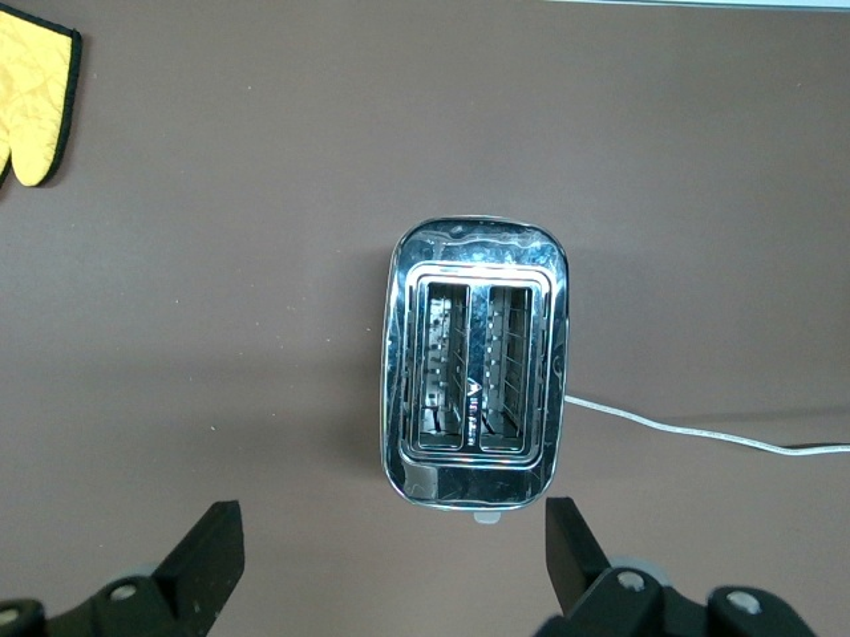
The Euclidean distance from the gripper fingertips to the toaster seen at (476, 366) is 275 mm.
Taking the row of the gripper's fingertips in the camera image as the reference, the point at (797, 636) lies below it.
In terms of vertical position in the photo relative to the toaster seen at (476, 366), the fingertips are further down.
